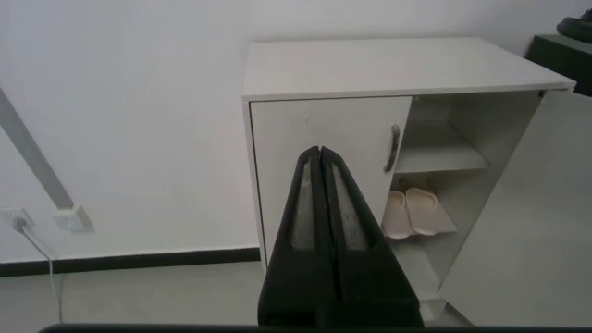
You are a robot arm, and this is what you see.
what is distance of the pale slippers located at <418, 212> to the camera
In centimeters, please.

72.6 cm.

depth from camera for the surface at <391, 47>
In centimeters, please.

55.6 cm.

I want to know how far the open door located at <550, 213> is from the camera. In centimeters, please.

49.6 cm.

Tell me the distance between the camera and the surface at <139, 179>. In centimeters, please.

77.0 cm.

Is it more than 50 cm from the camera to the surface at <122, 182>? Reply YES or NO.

YES.

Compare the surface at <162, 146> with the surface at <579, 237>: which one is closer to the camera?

The surface at <579, 237>.

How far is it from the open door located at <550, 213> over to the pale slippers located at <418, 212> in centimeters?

26.4 cm.

